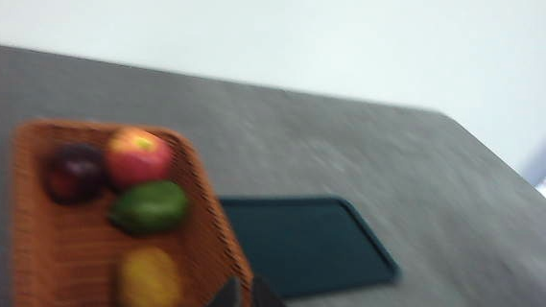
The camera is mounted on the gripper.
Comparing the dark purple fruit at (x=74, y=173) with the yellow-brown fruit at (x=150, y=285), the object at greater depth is the dark purple fruit.
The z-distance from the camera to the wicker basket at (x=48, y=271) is 39 cm.
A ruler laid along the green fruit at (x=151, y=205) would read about 8 cm.
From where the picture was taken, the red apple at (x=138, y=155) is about 47 cm away.
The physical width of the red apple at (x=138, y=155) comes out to 7 cm.
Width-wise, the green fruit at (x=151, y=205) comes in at 5 cm.
